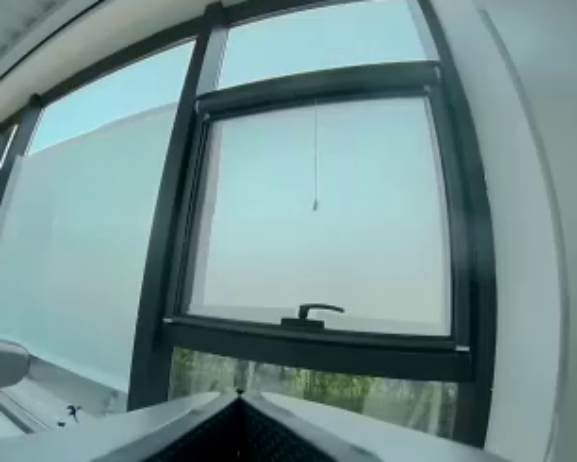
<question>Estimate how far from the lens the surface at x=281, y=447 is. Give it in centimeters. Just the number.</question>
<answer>7.6</answer>
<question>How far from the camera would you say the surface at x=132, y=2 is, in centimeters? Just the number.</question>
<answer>114.2</answer>
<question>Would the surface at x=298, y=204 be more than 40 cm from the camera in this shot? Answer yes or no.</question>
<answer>yes</answer>
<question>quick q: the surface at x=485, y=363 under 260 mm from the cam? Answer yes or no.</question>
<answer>no</answer>
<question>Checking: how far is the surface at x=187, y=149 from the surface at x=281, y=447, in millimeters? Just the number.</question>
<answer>1007</answer>
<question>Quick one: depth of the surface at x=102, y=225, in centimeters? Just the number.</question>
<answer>106.8</answer>
